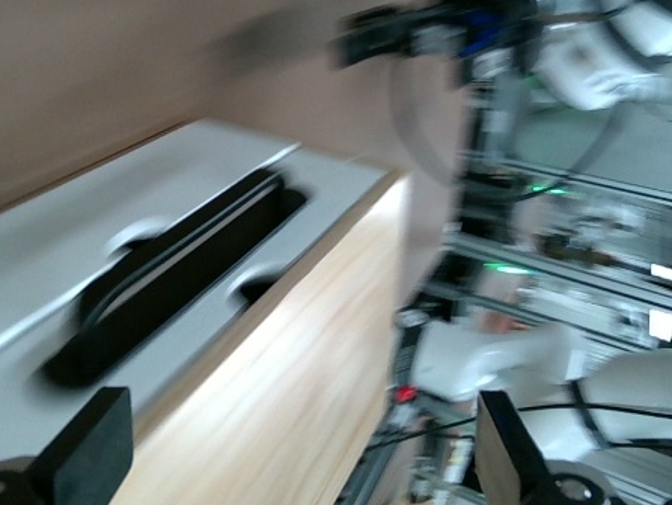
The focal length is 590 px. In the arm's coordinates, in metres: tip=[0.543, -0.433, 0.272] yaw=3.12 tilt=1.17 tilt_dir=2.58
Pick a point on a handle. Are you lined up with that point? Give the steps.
Handle: pixel (174, 281)
Spot straight below the gripper: left of the image
Gap right in the image ≈ 0.076 m
Gap up in the image ≈ -0.067 m
Image right, in the arm's axes = (cos(yaw), sin(yaw)) = (cos(3.12), sin(3.12)) = (-1.000, 0.022)
Image up, in the arm's axes = (-sin(yaw), cos(yaw)) = (-0.022, -1.000)
Move = gap right × image right + gap up × image up = 0.076 × (-1.000, 0.022) + (-0.067) × (-0.022, -1.000) = (-0.075, 0.069) m
Goal = tip + move = (0.543, -0.433) + (-0.075, 0.069) = (0.468, -0.364) m
Length of the move = √((-0.075)² + 0.069²) = 0.102 m
Lined up (within 0.02 m)? 0.102 ≥ 0.02, so no
